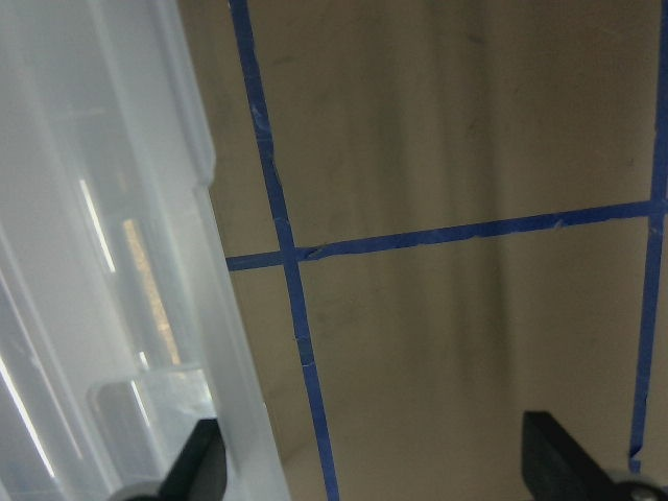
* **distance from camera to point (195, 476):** 11.4 cm.
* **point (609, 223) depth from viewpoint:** 30.9 cm.
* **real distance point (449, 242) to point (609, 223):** 10.1 cm.
